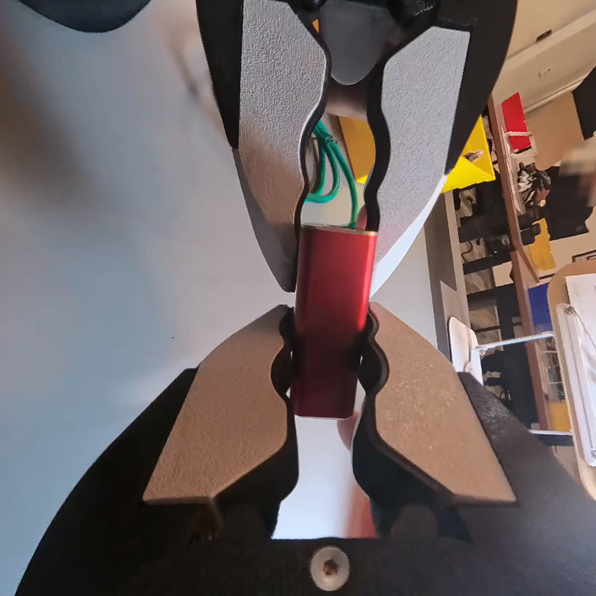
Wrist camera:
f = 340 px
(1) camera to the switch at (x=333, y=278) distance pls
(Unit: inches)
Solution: Somewhere near 4.0 in.
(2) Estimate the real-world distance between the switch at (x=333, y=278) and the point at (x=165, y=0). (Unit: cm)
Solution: ~24.1 cm
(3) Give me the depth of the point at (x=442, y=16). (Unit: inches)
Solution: 4.3 in or so.
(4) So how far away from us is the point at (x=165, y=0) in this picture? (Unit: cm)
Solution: Approximately 24.0 cm.
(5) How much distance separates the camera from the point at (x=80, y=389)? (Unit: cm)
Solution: Approximately 14.9 cm.
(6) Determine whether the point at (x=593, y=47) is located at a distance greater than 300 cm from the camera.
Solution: Yes
